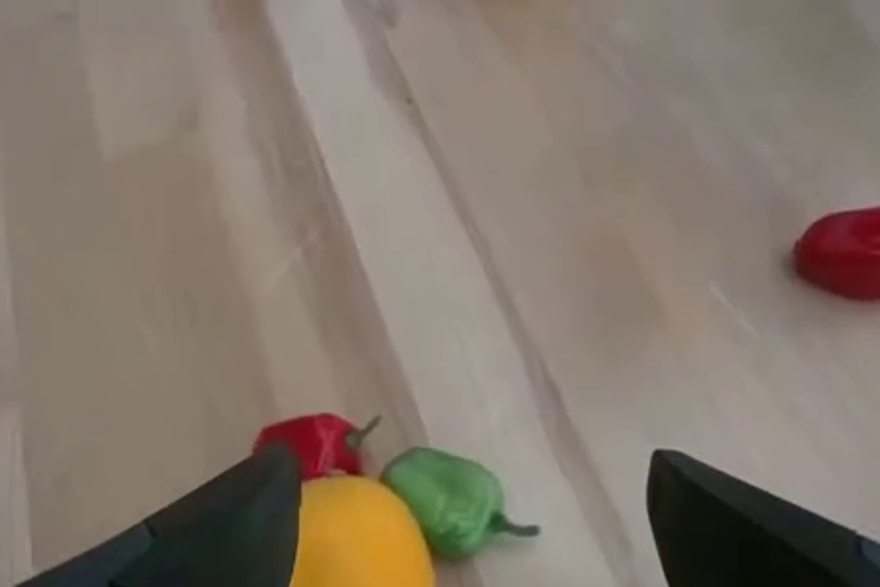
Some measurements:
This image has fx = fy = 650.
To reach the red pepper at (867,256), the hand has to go right.
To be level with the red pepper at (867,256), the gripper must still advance 109 mm.
